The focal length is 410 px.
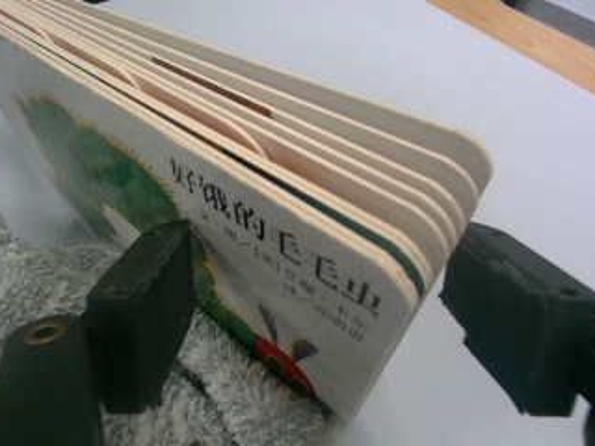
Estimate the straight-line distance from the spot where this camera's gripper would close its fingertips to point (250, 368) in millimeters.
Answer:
46

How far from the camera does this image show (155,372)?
72mm

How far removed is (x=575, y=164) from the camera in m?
0.25

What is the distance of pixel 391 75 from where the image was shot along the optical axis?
0.30m

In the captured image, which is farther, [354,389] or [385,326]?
[354,389]

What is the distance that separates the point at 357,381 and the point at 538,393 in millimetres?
33

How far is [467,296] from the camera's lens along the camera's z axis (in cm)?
8.7

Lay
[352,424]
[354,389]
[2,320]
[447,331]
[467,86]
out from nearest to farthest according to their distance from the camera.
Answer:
[354,389]
[2,320]
[352,424]
[447,331]
[467,86]

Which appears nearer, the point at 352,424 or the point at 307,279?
the point at 307,279

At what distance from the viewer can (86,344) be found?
0.06 meters

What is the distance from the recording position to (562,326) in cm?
6.8

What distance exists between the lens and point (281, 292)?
0.08 metres

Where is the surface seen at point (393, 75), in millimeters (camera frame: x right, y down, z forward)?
(72, -111, 305)

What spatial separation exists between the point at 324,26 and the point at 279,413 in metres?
0.32

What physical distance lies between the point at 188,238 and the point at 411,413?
0.13m

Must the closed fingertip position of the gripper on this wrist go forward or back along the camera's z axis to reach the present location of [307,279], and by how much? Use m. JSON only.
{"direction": "back", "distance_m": 0.040}

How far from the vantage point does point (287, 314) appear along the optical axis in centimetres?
8.7

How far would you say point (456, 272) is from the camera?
90 mm

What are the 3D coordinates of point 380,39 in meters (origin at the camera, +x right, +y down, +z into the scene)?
(0.068, -0.151, 0.335)

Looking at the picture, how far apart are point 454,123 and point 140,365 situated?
0.26 m

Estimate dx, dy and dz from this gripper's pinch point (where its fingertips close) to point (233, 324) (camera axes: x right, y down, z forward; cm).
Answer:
(-2.5, 2.5, 1.4)

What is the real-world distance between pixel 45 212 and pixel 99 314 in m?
0.20

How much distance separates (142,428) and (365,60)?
29.0cm

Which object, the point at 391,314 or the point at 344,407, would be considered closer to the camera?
the point at 391,314

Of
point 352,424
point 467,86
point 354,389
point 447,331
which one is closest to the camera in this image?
point 354,389

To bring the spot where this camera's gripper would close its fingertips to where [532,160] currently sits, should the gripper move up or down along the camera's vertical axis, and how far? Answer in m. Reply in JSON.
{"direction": "up", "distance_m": 0.045}

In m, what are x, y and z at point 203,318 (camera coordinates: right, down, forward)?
(-0.033, 0.034, 0.143)
